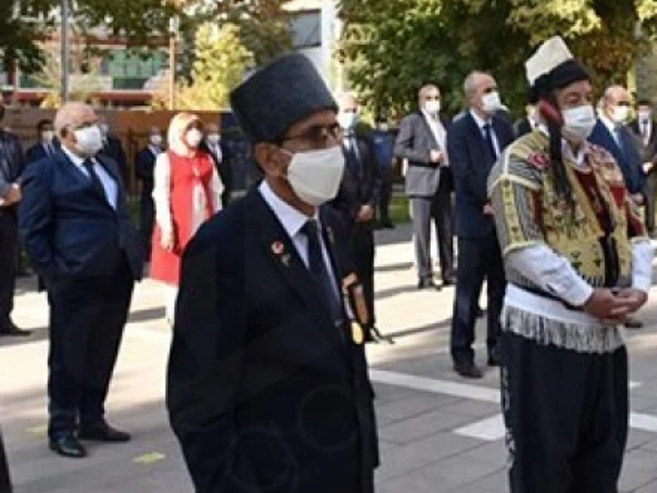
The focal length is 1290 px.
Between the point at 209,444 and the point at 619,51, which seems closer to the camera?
the point at 209,444

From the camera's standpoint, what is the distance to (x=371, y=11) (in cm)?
2586

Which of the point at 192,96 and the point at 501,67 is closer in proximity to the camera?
the point at 501,67

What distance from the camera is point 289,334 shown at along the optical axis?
9.77ft

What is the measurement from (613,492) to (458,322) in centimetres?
391

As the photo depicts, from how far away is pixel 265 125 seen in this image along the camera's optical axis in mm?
3114

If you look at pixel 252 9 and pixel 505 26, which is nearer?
pixel 505 26

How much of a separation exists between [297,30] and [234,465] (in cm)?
5741

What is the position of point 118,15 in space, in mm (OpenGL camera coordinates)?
(-4066, 4503, -25489)

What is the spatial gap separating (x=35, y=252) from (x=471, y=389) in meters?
2.91

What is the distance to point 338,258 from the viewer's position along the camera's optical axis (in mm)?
3315

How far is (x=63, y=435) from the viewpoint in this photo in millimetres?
6760

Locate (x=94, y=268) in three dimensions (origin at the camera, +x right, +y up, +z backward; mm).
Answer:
(-1192, -114, -6731)

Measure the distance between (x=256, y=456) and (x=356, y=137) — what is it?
918cm

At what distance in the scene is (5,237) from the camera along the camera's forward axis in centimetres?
1067

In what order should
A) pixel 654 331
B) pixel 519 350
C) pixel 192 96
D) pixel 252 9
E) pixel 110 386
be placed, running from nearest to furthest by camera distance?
1. pixel 519 350
2. pixel 110 386
3. pixel 654 331
4. pixel 252 9
5. pixel 192 96

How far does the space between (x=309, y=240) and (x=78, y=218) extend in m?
3.88

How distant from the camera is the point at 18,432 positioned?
728 centimetres

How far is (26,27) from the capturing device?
16179 millimetres

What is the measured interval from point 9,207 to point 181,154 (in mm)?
2902

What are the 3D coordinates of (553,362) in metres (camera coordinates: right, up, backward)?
(0.81, -0.42, -4.56)

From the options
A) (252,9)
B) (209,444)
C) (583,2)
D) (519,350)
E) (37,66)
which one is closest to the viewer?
(209,444)

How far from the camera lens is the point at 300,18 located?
187 ft
